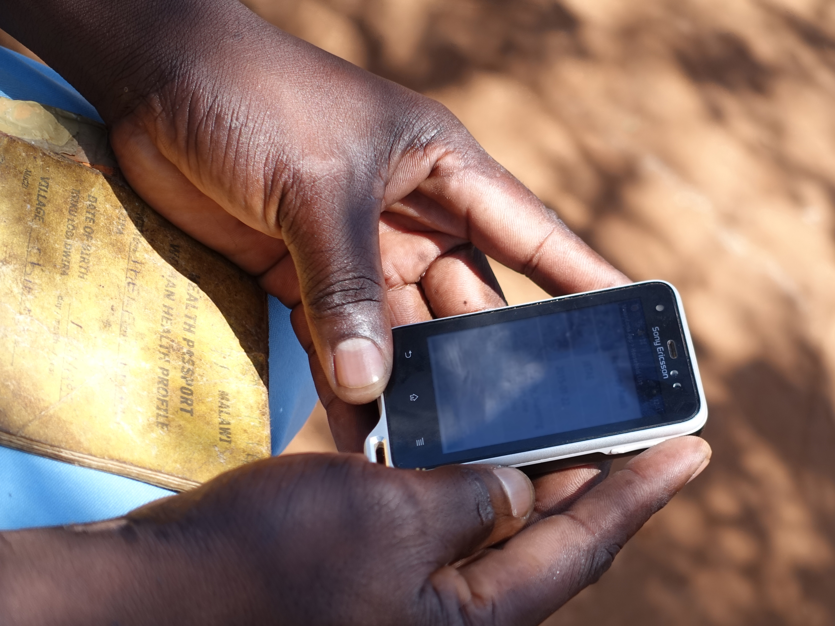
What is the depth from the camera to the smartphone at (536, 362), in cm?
63.4
